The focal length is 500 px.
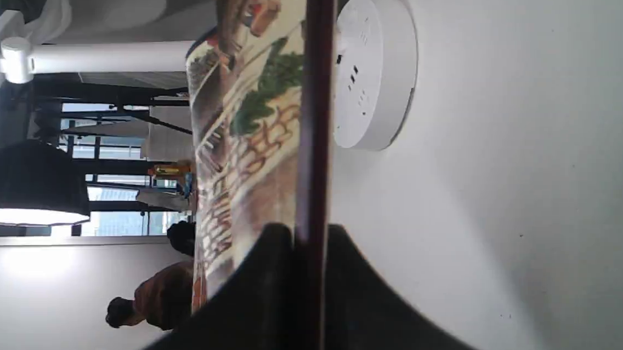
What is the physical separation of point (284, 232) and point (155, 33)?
222.4 centimetres

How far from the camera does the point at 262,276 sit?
0.298 ft

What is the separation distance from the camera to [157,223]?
4.04 m

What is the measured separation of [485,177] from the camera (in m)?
0.32

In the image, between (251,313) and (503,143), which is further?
(503,143)

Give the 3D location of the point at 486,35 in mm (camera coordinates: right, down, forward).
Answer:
(113, -90, 321)

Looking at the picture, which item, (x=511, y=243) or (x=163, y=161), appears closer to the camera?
(x=511, y=243)

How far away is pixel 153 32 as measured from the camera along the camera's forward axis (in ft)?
6.97

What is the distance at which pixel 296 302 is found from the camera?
0.338 feet

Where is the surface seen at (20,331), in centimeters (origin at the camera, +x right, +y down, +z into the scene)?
(-177.9, 95.2, 311.2)

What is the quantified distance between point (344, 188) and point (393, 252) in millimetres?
129

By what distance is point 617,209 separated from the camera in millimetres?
232

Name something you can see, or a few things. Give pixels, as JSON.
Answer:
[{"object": "person", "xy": [160, 294]}]

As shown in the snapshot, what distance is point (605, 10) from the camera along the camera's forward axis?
237 mm

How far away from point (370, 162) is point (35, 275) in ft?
11.15

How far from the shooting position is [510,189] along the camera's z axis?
301mm

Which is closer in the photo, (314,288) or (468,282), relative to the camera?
(314,288)
